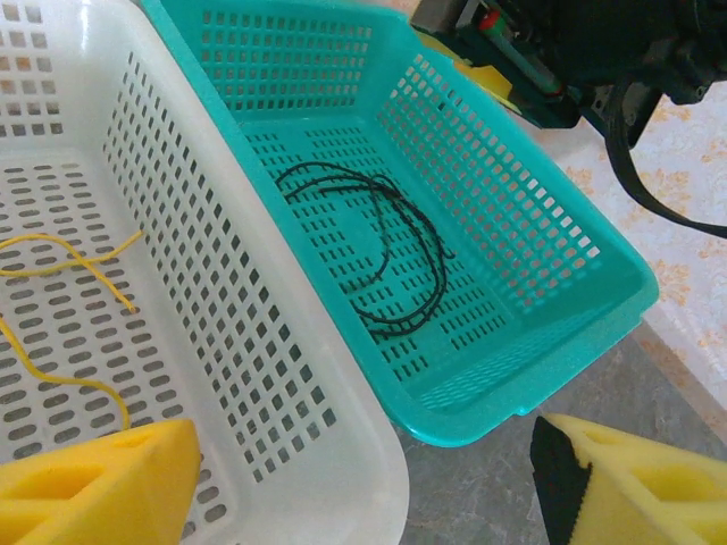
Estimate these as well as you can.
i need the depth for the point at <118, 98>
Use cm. 27.8 centimeters
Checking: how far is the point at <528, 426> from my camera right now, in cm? 33.6 centimeters
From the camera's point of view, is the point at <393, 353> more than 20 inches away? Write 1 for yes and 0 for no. 0
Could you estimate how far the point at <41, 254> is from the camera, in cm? 26.1 centimeters
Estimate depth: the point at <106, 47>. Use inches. 10.6 inches
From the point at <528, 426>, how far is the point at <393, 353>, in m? 0.120 meters
